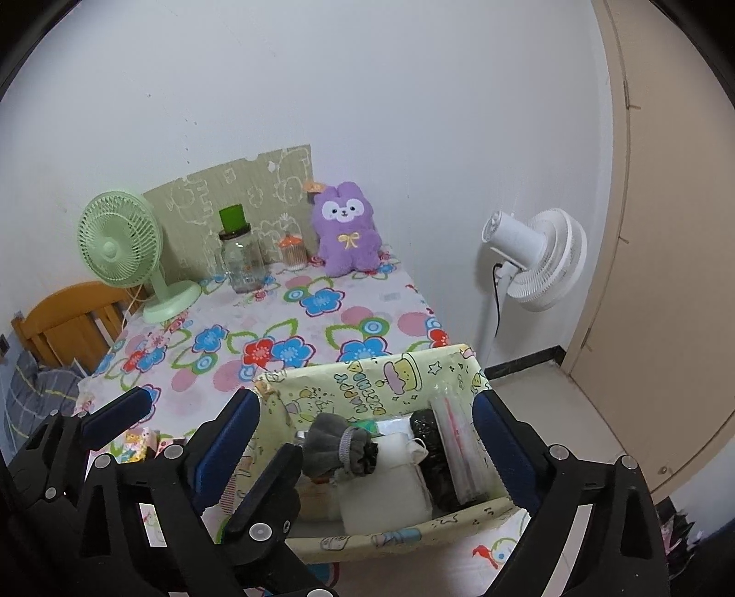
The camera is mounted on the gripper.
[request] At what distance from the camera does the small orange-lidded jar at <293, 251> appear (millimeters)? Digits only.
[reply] 613
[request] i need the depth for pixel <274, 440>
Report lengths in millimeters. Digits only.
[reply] 222
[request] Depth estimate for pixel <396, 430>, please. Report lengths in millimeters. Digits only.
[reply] 271
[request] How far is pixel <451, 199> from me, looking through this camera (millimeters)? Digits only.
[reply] 691
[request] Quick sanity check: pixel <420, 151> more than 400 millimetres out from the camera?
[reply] Yes.
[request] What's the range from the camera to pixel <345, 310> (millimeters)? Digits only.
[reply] 488
